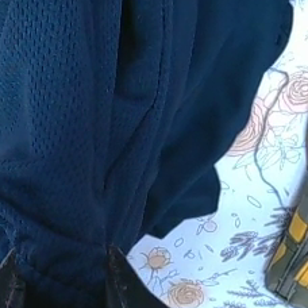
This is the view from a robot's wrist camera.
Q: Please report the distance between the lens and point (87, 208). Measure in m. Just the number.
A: 0.119
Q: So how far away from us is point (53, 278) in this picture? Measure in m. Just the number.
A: 0.114
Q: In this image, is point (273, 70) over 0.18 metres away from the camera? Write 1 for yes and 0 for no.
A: 1
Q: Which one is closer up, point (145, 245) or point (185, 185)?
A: point (185, 185)
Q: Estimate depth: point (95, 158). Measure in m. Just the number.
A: 0.124
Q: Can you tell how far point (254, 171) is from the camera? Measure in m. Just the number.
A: 0.360
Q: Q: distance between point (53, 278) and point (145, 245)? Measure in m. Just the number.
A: 0.279
